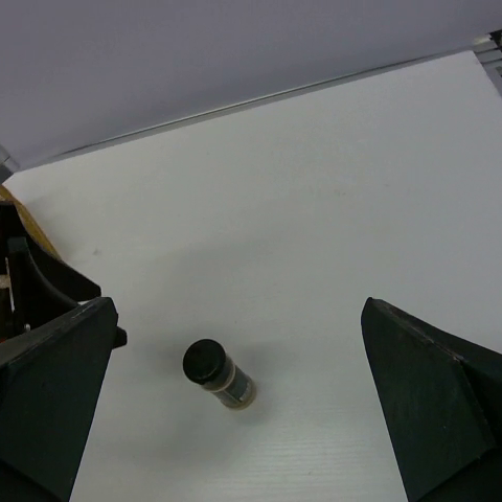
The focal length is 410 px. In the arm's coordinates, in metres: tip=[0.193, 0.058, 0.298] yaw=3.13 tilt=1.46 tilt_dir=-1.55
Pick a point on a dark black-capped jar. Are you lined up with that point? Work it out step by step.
Dark black-capped jar: pixel (210, 368)
Where the gripper would land if lowered straight down: (336, 445)
Gap right in the picture ≈ -0.090 m
Gap up in the picture ≈ 0.051 m
Picture right, in the arm's axes = (cos(yaw), sin(yaw)) = (cos(3.13), sin(3.13)) = (-1.000, 0.012)
Picture up, in the arm's axes = (-sin(yaw), cos(yaw)) = (-0.012, -1.000)
Move = gap right × picture right + gap up × picture up = -0.090 × (-1.000, 0.012) + 0.051 × (-0.012, -1.000) = (0.089, -0.052) m
Goal = tip + move = (0.193, 0.058) + (0.089, -0.052) = (0.282, 0.006) m
Length of the move = √(0.089² + (-0.052)²) = 0.103 m
Lined up (within 0.02 m)? 0.103 ≥ 0.02, so no
